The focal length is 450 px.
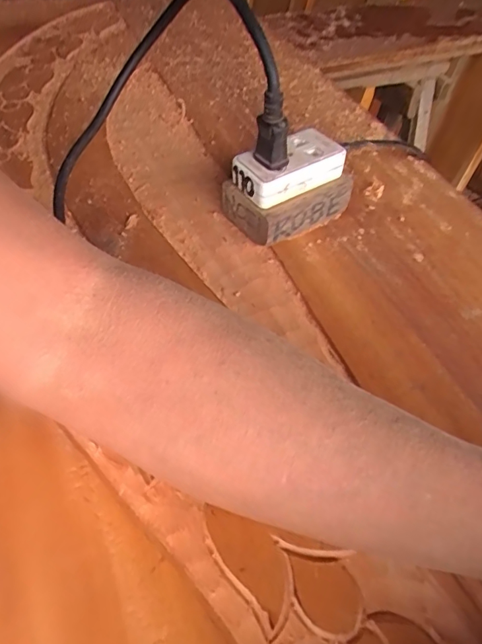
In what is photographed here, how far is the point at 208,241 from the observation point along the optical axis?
352 millimetres

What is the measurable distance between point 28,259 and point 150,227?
174 mm

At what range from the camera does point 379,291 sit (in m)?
0.321

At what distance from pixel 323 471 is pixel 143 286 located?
0.116m

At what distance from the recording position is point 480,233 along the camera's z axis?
1.174ft

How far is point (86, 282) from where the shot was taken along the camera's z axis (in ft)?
0.687

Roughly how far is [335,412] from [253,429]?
0.116 ft

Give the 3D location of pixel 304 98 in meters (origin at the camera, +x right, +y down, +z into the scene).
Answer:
(0.068, -0.240, 0.481)

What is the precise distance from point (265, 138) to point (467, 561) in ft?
0.862

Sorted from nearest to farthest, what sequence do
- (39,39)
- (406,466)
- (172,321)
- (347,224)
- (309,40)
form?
(406,466), (172,321), (347,224), (39,39), (309,40)

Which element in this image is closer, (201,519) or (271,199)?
(201,519)

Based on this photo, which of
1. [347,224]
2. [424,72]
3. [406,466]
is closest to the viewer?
[406,466]

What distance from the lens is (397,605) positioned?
20.4 cm

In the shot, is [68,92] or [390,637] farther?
[68,92]

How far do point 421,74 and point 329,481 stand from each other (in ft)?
2.697

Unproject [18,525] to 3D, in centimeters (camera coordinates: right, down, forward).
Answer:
(-10.9, 10.0, 21.9)

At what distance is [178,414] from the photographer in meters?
0.198

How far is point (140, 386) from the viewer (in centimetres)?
20.1

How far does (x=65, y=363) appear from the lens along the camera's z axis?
206 mm

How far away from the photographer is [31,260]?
0.632 ft

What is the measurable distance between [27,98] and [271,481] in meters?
0.481

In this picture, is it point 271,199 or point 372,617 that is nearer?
point 372,617

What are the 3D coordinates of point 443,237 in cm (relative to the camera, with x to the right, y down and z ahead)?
(16.1, -6.7, 35.6)
